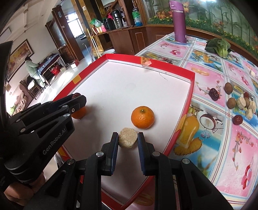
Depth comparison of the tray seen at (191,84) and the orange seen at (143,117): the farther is the tray.
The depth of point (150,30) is 1023 mm.
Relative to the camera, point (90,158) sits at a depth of 71 mm.
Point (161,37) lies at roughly 1019 mm from the camera.
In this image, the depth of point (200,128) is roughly 125 mm.
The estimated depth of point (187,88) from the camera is 175 mm.
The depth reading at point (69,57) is 3003 mm.
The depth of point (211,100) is 145 mm.
